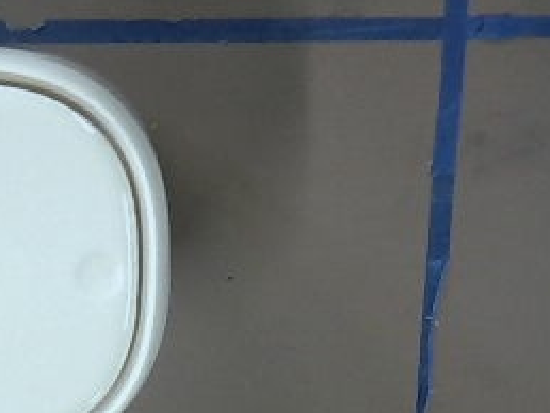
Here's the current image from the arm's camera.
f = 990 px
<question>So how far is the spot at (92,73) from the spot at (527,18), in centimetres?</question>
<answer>18.5 cm</answer>
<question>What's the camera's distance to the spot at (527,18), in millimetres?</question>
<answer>439 mm</answer>
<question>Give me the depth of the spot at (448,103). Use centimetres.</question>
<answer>44.1 cm</answer>
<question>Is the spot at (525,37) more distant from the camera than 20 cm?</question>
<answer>yes</answer>
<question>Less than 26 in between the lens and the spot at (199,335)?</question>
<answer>yes</answer>
